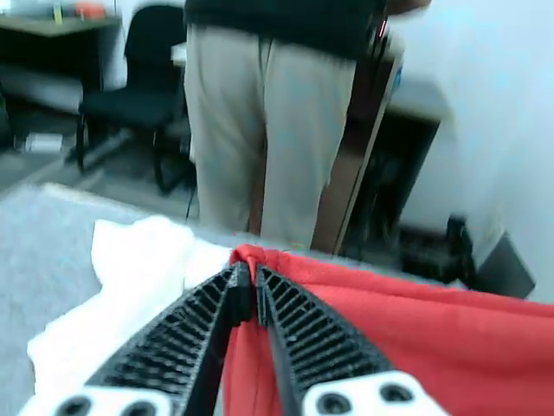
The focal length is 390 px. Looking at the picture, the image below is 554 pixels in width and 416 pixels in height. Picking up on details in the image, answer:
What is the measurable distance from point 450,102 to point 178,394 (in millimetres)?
1281

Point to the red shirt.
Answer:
(389, 329)

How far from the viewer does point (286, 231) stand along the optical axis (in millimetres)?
833

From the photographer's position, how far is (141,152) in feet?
6.236

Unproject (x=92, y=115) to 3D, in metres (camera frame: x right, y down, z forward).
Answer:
(-0.677, -0.339, 1.535)

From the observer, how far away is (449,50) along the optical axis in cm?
114.0

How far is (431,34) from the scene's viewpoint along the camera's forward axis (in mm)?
1157

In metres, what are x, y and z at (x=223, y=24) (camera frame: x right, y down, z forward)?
(-0.070, -0.289, 0.642)

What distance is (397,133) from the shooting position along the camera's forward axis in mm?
1181

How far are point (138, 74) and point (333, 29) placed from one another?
4.406ft

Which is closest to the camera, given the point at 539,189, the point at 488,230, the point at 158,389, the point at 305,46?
the point at 158,389

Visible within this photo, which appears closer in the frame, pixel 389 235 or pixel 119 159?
pixel 389 235

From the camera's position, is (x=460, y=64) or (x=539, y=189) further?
(x=460, y=64)

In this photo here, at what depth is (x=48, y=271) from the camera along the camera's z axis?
0.541 m

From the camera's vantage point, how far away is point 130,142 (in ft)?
6.489

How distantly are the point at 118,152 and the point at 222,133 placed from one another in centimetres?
128.4

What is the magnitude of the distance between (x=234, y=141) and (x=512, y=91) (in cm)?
75.2

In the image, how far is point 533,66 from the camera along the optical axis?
0.960 m
